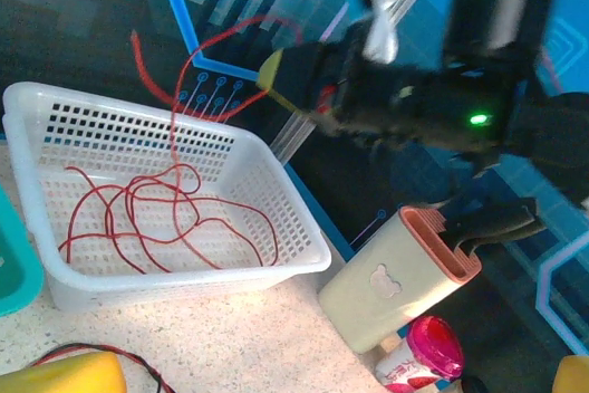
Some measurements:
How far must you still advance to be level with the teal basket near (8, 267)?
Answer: 20.3 cm or so.
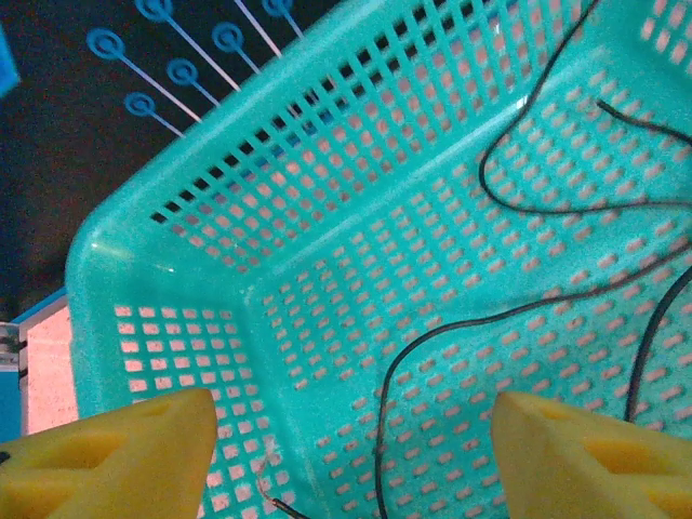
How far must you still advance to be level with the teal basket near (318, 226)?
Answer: 18.5 cm or so.
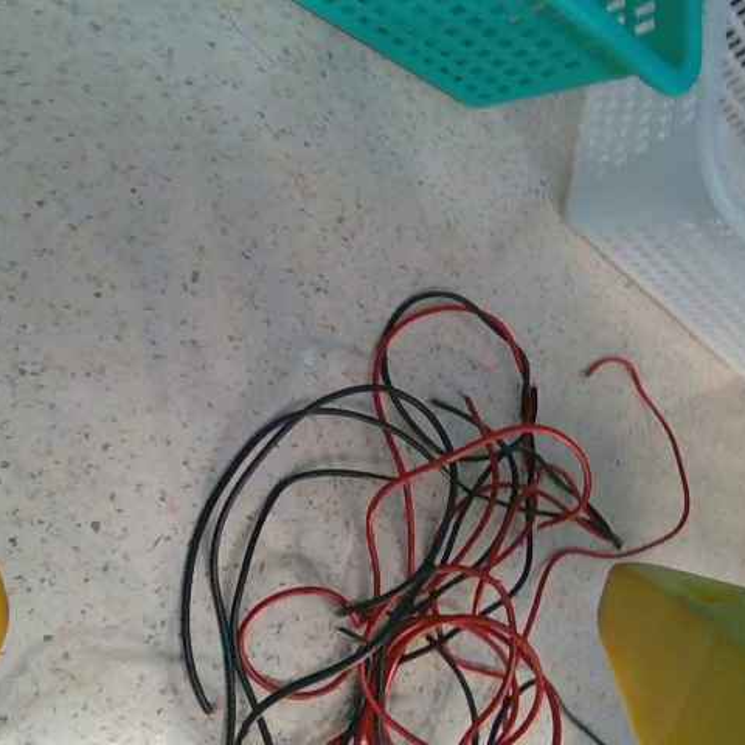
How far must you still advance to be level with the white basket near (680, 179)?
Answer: 24.6 cm or so.
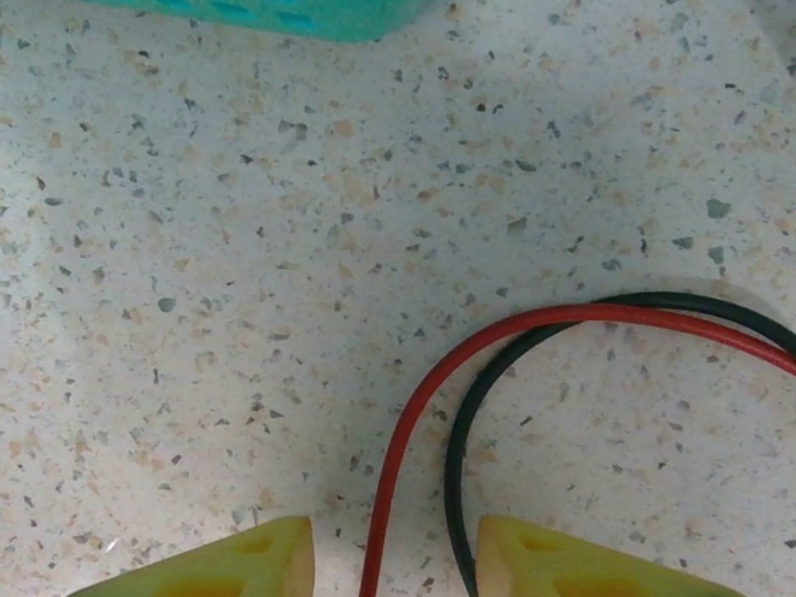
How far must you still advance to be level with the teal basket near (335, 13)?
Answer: 3.9 cm or so.
